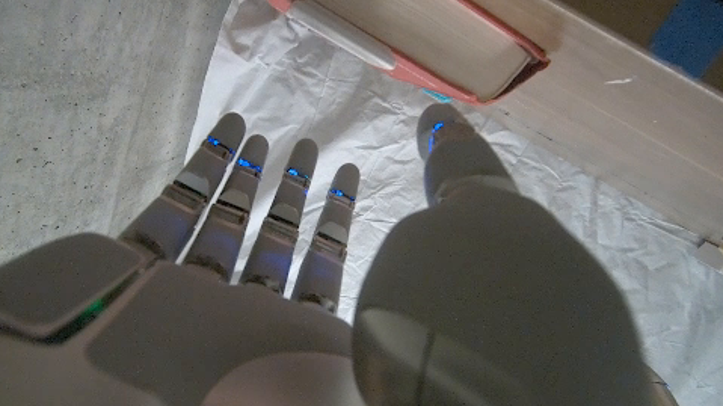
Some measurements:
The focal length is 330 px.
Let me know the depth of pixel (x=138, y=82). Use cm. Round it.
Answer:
65 centimetres
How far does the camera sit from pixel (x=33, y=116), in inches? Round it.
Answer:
17 inches
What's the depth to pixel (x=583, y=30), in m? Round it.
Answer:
0.16 metres
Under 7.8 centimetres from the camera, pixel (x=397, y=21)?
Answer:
no
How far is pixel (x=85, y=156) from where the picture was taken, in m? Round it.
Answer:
0.58 metres
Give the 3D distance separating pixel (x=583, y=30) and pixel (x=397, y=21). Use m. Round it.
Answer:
0.08 metres
